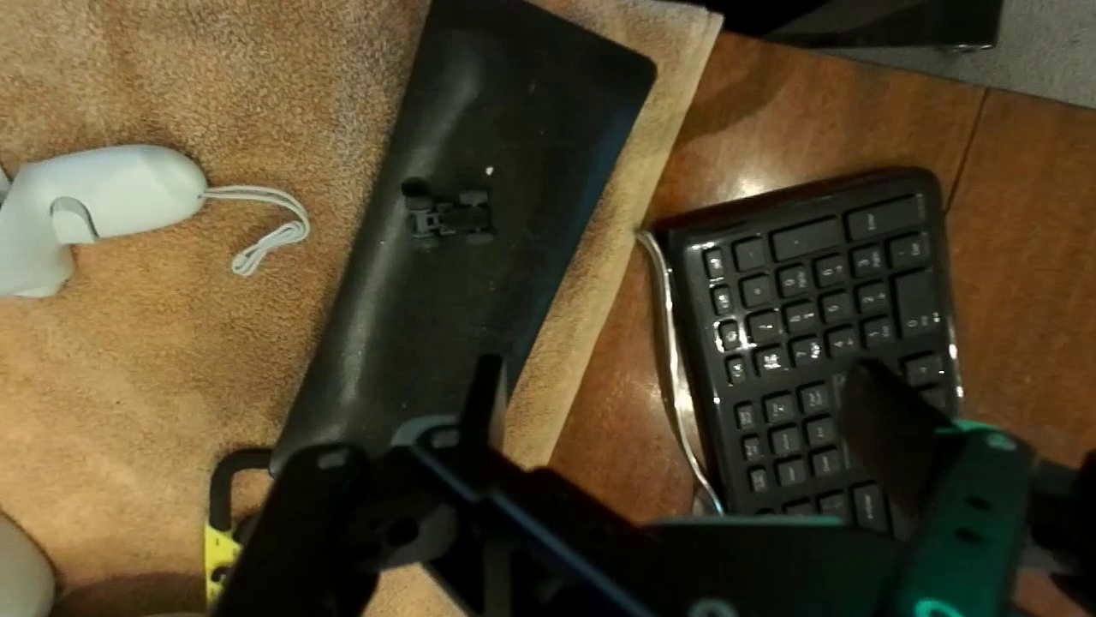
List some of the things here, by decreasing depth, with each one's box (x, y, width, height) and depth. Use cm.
- white round object: [0, 515, 55, 102], 33.7 cm
- brown towel: [0, 0, 720, 615], 33.6 cm
- black keyboard: [657, 169, 302, 368], 31.5 cm
- black wrist rest: [271, 0, 384, 474], 29.5 cm
- white game controller: [0, 145, 309, 152], 28.5 cm

